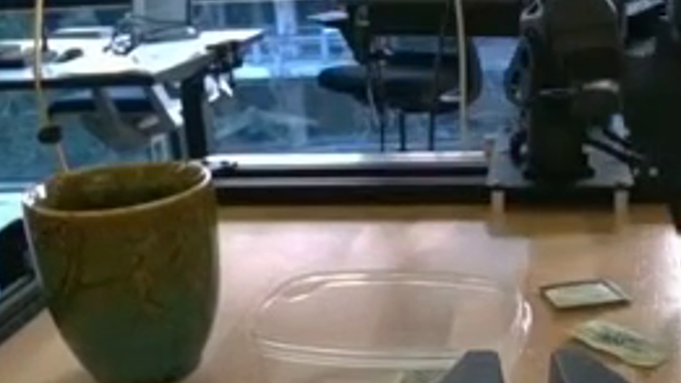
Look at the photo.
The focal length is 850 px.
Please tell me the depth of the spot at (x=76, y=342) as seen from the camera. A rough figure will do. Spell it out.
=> forty-seven centimetres
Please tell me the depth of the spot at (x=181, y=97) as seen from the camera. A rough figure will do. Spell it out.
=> two hundred fifty-two centimetres
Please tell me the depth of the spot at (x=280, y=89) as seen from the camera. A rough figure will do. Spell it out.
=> three hundred thirty-eight centimetres
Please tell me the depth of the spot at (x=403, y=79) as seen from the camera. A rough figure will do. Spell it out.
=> two hundred twenty-one centimetres
